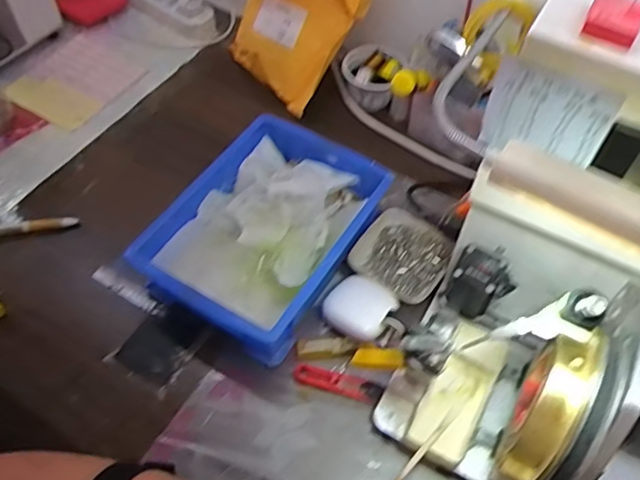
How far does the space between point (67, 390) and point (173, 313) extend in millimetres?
123

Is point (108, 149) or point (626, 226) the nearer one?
point (626, 226)

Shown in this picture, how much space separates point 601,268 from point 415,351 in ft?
0.58

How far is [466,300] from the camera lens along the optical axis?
568 millimetres

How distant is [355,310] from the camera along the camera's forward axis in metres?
0.60

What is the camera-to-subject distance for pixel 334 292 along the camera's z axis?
60.7 centimetres

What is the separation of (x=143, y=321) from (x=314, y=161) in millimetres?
256

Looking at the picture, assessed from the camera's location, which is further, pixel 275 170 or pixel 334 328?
pixel 275 170

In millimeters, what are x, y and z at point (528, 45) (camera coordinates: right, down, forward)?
(123, -115, 339)

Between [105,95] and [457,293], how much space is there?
586 mm

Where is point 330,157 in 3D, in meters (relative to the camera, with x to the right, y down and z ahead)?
(0.012, -0.094, 0.657)

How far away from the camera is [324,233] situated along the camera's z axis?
2.008 feet

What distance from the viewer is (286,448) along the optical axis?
0.53 m

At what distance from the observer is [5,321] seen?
0.61m

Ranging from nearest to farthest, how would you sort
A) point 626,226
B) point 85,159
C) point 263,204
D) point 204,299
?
1. point 626,226
2. point 204,299
3. point 263,204
4. point 85,159

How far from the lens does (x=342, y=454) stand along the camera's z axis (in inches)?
20.91

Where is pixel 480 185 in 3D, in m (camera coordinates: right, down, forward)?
(0.125, -0.042, 0.446)

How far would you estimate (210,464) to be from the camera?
524 millimetres

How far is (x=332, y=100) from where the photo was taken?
792 mm

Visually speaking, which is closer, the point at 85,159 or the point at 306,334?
the point at 306,334

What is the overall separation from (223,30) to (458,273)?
1.954ft

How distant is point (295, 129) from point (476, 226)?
0.27 meters

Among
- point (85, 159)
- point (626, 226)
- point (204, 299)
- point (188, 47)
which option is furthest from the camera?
point (188, 47)
